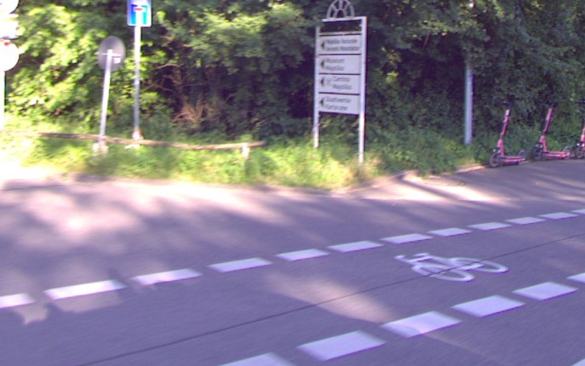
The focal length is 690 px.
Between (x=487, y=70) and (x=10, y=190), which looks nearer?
(x=10, y=190)

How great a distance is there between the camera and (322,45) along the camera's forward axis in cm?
1193

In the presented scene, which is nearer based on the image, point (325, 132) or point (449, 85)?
point (325, 132)

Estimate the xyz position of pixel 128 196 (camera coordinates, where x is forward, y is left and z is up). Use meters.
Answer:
(9.24, 2.20, -0.18)

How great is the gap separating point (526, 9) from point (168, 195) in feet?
30.0

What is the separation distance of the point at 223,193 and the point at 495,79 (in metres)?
7.37

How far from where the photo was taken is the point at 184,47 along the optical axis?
47.3 feet

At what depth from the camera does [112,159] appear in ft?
37.2

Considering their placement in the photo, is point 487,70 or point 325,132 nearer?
point 325,132

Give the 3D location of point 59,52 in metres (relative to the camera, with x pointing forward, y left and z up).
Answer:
(13.22, 4.64, 2.47)

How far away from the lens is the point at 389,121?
1332cm

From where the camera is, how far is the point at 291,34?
38.8ft

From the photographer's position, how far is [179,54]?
563 inches

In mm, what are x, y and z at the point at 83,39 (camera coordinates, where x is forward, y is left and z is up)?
(12792, 4030, 2631)

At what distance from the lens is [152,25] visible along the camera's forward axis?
13.9m

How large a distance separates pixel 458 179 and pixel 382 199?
2356 mm

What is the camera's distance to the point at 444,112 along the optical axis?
14.3 metres

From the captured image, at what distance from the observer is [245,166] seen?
1069 cm

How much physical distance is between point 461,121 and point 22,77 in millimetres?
9207

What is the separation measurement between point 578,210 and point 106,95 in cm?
894

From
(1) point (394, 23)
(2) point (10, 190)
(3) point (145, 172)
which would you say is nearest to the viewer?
(2) point (10, 190)

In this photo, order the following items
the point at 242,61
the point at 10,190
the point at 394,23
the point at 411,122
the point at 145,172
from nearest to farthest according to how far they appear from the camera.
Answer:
the point at 10,190, the point at 145,172, the point at 394,23, the point at 242,61, the point at 411,122

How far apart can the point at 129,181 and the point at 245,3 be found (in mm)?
3819
